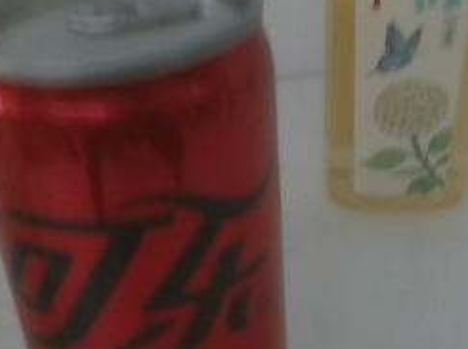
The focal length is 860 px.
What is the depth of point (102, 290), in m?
0.148
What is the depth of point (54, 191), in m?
0.138
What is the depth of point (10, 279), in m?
0.164
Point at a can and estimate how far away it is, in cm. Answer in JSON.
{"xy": [115, 77], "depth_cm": 12.8}
